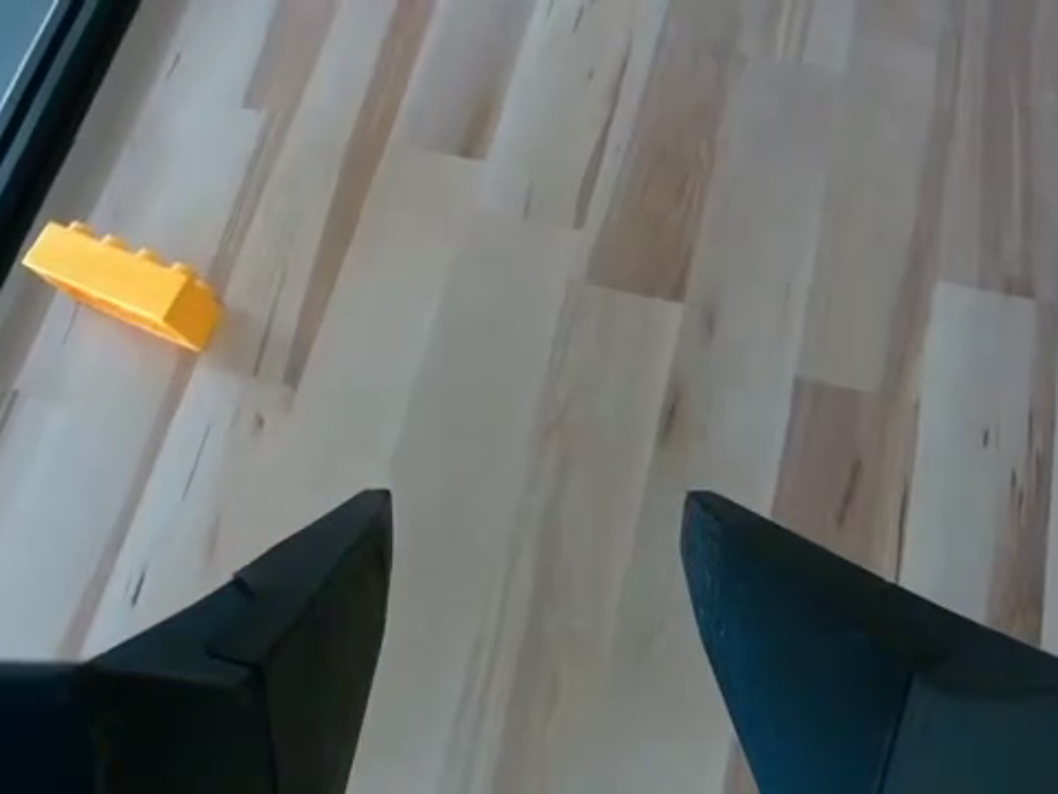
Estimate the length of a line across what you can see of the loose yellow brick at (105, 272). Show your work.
Real size ≈ 7.2 cm
Edge pixels: (35, 242), (219, 321)
Size in the image = √((219 − 35)² + (321 − 242)²) = 200 px
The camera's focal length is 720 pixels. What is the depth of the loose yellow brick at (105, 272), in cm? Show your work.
Distance = focal length × real size / size in the image = 720 × 7.2 / 200 = 25.9 cm
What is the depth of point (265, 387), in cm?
27.6
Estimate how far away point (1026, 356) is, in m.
0.254
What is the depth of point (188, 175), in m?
0.307
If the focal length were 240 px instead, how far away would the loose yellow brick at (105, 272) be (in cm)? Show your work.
Distance = focal length × real size / size in the image = 240 × 7.2 / 200 = 8.6 cm
